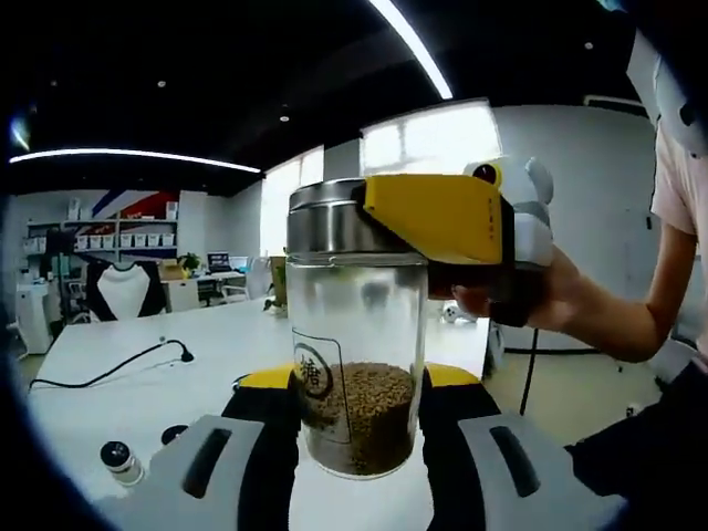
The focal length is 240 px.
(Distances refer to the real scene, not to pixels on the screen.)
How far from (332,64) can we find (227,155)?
2778 millimetres

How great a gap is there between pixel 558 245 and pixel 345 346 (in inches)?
89.85

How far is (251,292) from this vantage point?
1633mm

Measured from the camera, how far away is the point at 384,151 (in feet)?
8.634

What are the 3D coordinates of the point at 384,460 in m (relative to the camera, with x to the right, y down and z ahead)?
(0.011, 0.091, 0.077)

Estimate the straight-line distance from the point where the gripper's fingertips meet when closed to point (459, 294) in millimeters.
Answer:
82

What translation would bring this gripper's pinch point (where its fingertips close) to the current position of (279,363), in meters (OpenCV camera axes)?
(-0.192, 0.188, 0.369)

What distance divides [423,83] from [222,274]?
134.66 inches

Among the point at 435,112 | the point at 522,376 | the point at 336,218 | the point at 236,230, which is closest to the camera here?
the point at 336,218

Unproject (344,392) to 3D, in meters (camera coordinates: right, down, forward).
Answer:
(-0.006, 0.047, 0.075)

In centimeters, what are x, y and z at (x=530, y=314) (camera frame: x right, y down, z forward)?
(12.8, 3.9, 13.8)

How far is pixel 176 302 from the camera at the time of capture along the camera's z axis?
2.054 metres

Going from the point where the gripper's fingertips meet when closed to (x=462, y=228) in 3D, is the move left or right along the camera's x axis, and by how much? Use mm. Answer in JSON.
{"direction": "right", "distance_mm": 30}

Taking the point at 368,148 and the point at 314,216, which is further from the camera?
the point at 368,148

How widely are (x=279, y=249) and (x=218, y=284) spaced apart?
4.110ft

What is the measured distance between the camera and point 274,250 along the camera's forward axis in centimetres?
394.2

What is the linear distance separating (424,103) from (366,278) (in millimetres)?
2943

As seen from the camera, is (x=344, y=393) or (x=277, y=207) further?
(x=277, y=207)

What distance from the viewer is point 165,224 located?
137.00 inches

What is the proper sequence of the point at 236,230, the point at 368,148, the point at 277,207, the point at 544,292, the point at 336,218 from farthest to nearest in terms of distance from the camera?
the point at 236,230
the point at 277,207
the point at 368,148
the point at 544,292
the point at 336,218

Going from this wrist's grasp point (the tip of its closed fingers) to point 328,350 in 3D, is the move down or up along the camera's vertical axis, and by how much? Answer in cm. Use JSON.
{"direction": "up", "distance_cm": 2.1}

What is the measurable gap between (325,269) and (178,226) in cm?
533.6

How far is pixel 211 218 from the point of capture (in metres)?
4.449

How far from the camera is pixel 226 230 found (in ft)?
15.658

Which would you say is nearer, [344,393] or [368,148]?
[344,393]

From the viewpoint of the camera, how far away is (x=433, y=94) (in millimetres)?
2120

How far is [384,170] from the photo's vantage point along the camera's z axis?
104.23 inches
